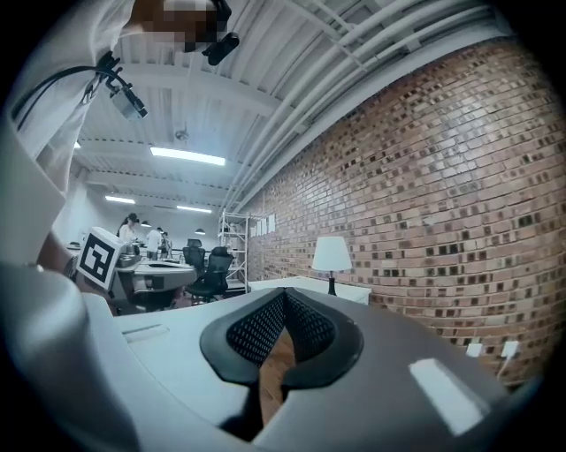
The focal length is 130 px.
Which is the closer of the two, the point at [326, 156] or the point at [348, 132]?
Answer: the point at [348, 132]
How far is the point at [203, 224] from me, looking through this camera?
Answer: roughly 5.02 metres
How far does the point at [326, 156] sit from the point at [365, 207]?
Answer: roughly 0.73 metres
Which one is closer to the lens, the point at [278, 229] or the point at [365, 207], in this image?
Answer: the point at [365, 207]
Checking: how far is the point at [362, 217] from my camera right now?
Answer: roughly 0.95 metres
